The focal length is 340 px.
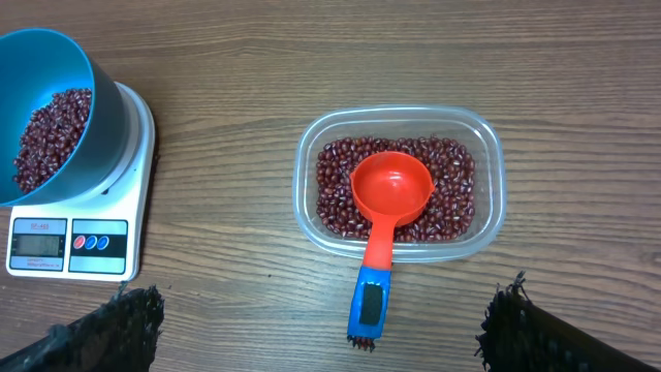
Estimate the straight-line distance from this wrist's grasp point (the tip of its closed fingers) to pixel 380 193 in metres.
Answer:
0.205

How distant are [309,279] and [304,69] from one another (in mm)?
228

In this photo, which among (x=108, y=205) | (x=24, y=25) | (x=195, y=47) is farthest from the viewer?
(x=24, y=25)

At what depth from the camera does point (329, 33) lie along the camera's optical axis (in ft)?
1.260

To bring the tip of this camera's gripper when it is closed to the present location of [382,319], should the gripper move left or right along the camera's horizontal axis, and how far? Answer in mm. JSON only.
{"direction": "right", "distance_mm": 36}

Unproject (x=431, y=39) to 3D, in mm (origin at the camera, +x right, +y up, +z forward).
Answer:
(112, 157, 362)

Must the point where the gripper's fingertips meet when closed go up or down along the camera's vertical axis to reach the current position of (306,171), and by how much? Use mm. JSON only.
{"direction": "up", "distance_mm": 46}

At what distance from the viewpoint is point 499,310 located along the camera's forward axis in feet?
0.301

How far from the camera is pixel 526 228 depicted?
30.3 cm

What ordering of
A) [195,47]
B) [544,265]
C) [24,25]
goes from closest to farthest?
[544,265]
[195,47]
[24,25]

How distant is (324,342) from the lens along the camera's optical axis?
310 mm

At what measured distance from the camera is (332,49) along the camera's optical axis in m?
0.379

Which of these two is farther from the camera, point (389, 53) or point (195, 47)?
point (195, 47)

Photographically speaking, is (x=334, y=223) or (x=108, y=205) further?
(x=108, y=205)

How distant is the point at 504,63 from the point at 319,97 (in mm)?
195

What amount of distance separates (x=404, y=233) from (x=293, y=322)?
136 mm

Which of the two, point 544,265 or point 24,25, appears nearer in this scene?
point 544,265

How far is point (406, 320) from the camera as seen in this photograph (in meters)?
0.303

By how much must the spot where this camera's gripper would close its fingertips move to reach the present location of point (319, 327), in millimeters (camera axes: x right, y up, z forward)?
(-7, -99, 219)

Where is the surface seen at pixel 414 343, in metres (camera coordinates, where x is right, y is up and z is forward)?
(0.078, -0.142, 0.297)

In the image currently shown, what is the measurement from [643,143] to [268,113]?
1.197ft

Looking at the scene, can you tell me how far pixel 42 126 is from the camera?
35.4cm

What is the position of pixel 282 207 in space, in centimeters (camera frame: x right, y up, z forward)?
(-4.6, -2.3, 34.6)

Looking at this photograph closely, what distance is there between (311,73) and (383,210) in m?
0.185

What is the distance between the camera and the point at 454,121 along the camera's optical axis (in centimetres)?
26.8

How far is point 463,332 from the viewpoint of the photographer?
0.293m

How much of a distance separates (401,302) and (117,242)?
29.2 centimetres
